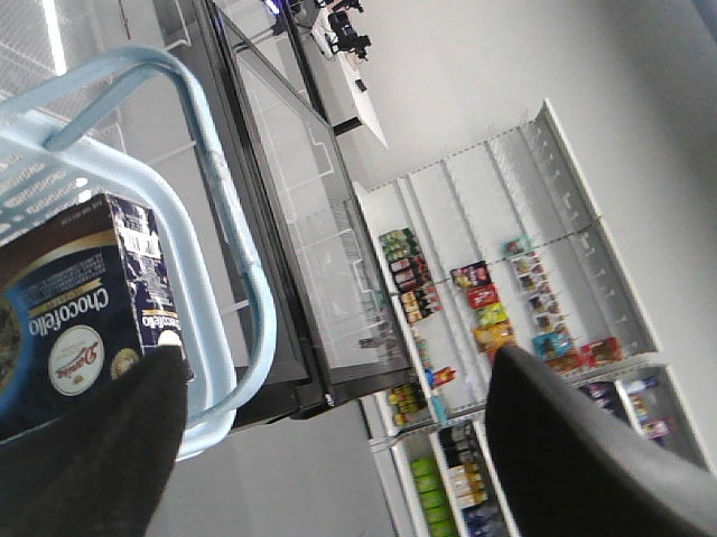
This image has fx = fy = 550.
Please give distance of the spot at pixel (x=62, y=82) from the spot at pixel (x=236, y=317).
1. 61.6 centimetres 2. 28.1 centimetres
1
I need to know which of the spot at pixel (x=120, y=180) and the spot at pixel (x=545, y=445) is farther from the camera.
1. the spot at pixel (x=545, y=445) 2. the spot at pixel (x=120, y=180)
2
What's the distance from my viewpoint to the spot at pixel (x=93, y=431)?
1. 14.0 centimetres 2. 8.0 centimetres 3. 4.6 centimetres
2
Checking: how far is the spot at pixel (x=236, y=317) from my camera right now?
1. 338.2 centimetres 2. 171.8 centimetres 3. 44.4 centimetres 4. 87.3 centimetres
4
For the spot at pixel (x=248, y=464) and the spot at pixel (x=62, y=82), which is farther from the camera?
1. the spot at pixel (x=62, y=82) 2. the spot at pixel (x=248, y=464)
2
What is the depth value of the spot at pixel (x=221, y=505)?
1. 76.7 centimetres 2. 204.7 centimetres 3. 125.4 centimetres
2
